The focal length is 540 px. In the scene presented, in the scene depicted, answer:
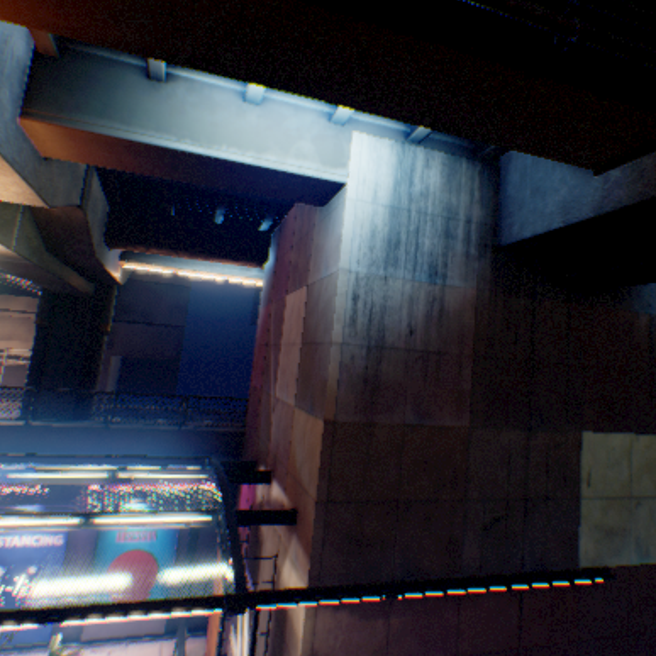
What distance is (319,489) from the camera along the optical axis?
1088cm

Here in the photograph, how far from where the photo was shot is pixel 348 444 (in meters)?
11.0

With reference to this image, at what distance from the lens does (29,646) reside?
20563mm

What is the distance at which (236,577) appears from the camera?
366 inches

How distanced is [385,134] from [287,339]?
676cm

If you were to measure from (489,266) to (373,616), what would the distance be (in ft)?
24.5

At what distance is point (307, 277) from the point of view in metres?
14.1

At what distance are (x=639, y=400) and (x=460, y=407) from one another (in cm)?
505

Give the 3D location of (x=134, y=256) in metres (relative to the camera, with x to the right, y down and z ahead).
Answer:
(-8.67, -3.43, 26.08)

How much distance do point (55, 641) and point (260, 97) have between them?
14.6m

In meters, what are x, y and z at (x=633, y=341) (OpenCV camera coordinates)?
(7.71, 0.33, 12.89)

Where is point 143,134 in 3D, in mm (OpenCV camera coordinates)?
(-3371, -3642, 10300)

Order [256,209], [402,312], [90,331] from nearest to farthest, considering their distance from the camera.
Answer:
[402,312], [256,209], [90,331]

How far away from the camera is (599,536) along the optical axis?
12419 mm

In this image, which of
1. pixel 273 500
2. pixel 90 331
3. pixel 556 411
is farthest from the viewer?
pixel 90 331

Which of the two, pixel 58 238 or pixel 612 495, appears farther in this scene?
pixel 58 238

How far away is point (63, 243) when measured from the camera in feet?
61.4

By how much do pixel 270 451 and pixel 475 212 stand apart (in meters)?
9.05

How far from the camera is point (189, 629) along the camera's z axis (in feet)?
71.5

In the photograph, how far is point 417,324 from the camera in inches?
452

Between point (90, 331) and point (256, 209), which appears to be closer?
point (256, 209)

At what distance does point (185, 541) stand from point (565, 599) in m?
14.3

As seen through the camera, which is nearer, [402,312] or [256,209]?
[402,312]
